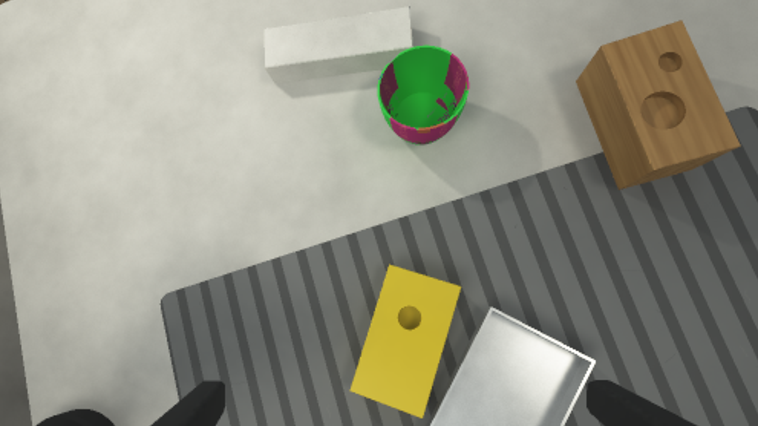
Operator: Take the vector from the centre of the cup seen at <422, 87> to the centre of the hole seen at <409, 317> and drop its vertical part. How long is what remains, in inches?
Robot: about 6.6 in
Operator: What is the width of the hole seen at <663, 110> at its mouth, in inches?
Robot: about 1.1 in
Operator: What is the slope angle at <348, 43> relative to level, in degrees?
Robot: about 0 deg
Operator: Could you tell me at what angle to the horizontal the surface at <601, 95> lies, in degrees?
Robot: about 90 deg
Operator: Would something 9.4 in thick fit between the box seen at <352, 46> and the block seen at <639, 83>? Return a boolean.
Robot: false
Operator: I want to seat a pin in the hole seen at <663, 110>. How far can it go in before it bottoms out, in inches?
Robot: about 0.3 in
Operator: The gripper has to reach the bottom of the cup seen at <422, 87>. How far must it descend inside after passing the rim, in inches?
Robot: about 2.0 in
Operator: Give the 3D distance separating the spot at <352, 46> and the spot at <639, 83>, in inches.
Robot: about 8.3 in
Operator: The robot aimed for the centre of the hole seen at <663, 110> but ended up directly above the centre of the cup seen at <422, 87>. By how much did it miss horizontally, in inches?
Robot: about 6.3 in
